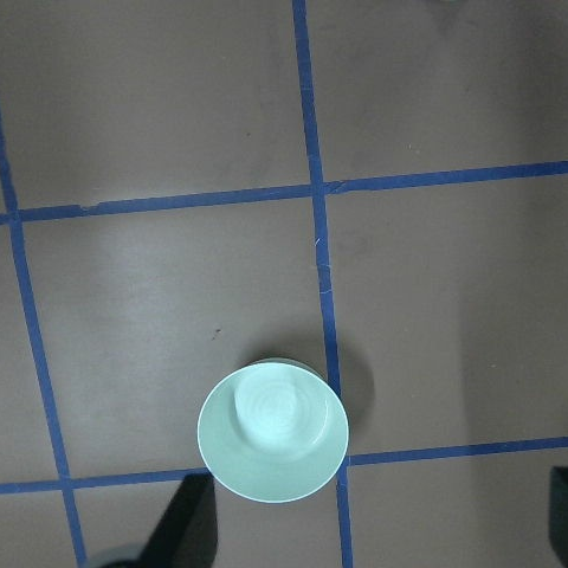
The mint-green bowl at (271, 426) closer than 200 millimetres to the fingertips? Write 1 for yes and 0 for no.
0
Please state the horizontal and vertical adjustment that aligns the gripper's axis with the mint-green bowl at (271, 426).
left 72 millimetres, then down 95 millimetres
